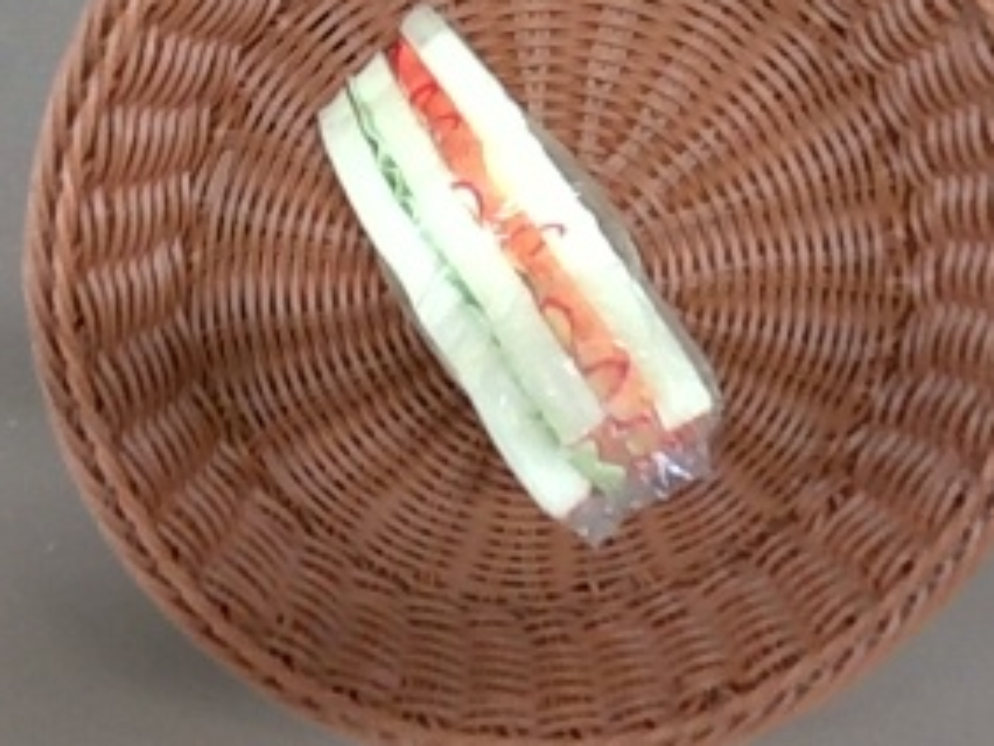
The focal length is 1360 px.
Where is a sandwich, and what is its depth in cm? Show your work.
Position in the image: (516, 271)
Edges: (420, 332), (606, 213)
Size in the image = √((606 - 420)² + (332 - 213)²) = 221 px
Physical size ≈ 5.3 cm
Distance = focal length × physical size / size in the image = 1360 × 5.3 / 221 = 32.6 cm
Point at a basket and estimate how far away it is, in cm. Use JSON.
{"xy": [838, 523], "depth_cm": 42.3}
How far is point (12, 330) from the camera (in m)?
0.436
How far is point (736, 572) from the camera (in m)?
0.440
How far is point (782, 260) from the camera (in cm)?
40.5
